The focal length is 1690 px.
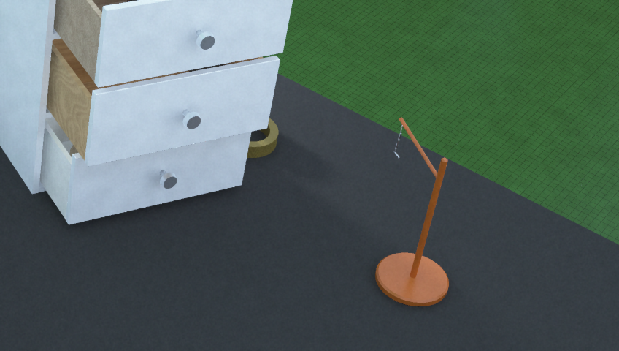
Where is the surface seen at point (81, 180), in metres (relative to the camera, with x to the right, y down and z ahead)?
(-0.350, 0.007, 2.604)

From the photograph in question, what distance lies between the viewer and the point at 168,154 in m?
2.669

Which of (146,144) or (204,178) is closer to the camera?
(146,144)

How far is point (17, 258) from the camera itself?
2587mm

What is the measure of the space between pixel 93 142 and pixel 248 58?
0.879 ft

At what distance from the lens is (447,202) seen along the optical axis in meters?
2.881

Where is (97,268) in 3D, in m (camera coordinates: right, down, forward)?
(-0.325, 0.143, 2.600)

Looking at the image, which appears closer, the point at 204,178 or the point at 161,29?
the point at 161,29

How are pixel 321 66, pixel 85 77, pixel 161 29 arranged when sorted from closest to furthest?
pixel 161 29 → pixel 85 77 → pixel 321 66

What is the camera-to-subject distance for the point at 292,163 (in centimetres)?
289.3

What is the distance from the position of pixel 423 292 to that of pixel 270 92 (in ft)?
1.295

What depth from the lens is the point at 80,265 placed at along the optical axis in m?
2.599

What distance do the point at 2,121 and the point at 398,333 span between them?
28.99 inches

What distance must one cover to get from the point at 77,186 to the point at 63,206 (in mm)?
67

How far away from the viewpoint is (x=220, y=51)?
2.526 m

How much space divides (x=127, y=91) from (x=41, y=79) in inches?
6.75

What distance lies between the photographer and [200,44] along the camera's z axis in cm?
245.7

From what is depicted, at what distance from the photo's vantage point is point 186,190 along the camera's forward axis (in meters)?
2.740

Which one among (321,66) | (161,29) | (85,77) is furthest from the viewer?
(321,66)

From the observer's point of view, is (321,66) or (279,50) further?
(321,66)

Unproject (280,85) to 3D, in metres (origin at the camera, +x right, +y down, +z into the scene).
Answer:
(-0.052, -0.163, 3.072)

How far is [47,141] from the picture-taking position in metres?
2.660

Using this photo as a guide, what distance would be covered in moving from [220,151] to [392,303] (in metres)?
0.370
